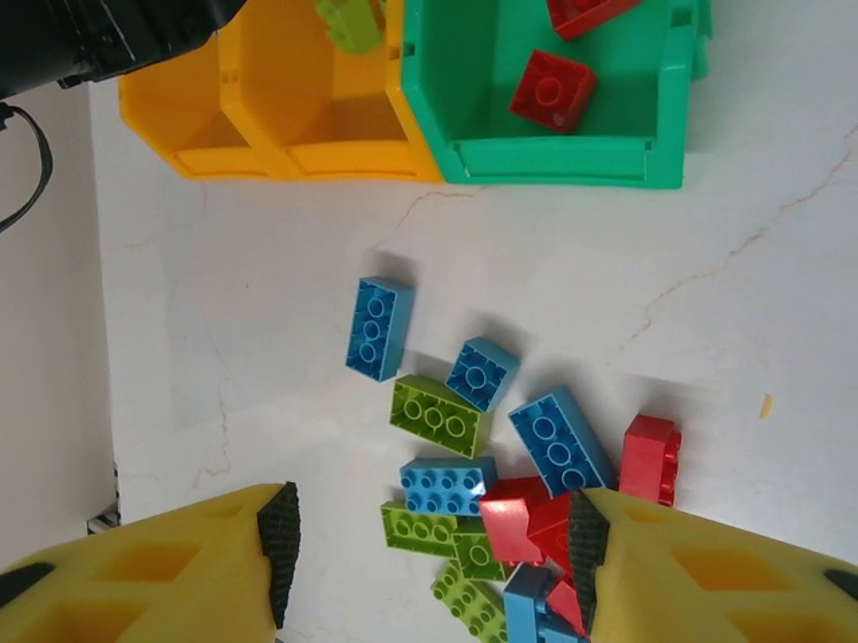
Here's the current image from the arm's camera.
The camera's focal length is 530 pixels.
* **width of the blue brick in scene (metres):** 0.038
* **the blue brick longest visible dimension (metres):** 0.067
